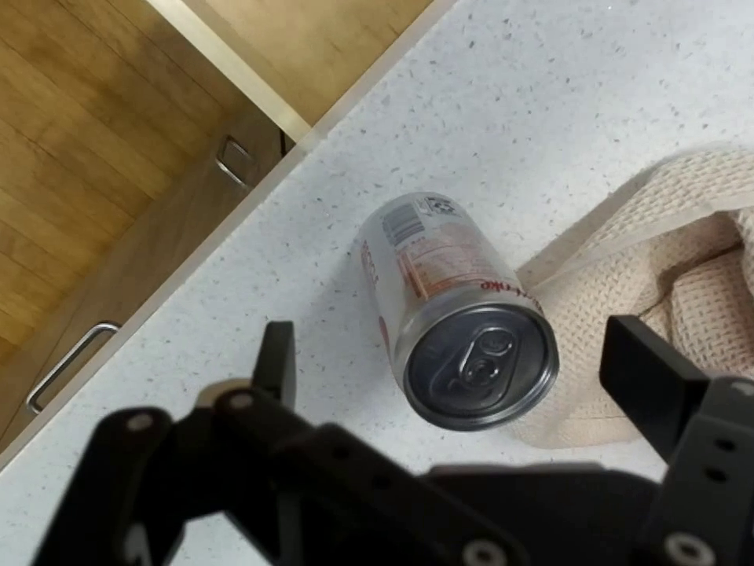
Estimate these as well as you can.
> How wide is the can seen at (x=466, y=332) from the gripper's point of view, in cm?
4.9
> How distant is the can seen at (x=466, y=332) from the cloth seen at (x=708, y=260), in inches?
6.7
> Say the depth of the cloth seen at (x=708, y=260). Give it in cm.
27.8
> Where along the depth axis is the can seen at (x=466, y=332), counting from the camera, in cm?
18.2
